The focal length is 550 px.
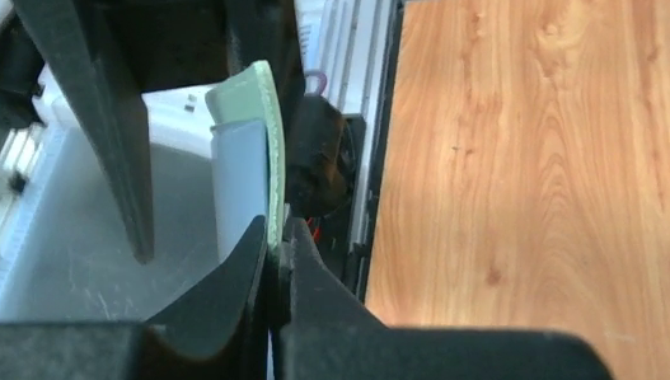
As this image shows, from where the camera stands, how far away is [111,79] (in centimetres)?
17.2

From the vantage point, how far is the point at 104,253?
64.9cm

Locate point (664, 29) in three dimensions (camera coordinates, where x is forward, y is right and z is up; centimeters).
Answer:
(54.9, 32.6, 15.9)

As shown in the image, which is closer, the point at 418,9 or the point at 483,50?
the point at 483,50

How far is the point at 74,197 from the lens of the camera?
0.710 metres

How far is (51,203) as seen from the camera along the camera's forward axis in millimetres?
720

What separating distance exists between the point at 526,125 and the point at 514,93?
0.041 meters

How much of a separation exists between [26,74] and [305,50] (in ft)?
1.145

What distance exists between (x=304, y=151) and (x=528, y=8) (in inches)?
13.23

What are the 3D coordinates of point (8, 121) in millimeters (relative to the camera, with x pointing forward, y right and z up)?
(442, -276, 58)

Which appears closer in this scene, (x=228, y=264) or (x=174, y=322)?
(x=174, y=322)

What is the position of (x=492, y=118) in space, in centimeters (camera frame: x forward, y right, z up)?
(56.7, 16.1, 7.4)

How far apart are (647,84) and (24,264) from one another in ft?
2.432

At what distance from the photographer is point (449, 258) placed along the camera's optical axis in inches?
20.43

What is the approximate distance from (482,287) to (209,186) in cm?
32.6

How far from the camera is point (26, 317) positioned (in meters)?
0.646

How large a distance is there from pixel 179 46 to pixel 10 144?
742 mm

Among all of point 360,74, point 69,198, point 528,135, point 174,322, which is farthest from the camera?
point 69,198

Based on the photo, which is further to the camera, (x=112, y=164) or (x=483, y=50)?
(x=483, y=50)

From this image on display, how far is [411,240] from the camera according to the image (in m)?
0.538

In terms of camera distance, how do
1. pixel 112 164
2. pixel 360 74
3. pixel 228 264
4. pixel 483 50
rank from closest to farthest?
1. pixel 228 264
2. pixel 112 164
3. pixel 483 50
4. pixel 360 74

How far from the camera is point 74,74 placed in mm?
165

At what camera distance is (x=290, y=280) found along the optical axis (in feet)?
0.325
